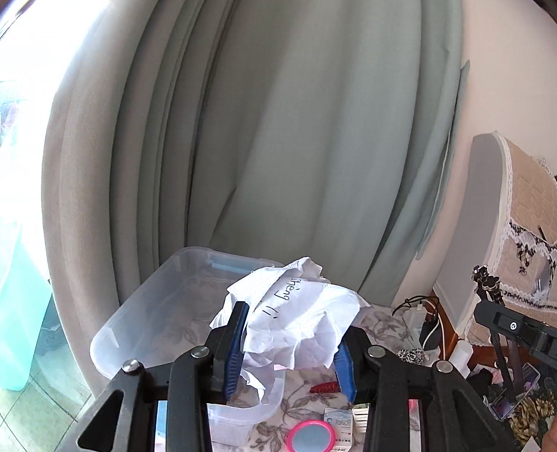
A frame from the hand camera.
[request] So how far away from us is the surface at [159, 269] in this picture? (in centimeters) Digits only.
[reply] 33.2
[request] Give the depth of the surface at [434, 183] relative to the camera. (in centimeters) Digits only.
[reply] 45.2
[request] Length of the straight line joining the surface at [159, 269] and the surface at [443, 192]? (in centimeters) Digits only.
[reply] 59.0
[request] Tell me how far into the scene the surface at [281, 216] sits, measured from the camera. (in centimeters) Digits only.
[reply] 53.8
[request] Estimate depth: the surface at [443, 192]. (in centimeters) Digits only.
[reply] 43.7
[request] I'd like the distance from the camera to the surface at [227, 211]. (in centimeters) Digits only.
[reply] 55.6
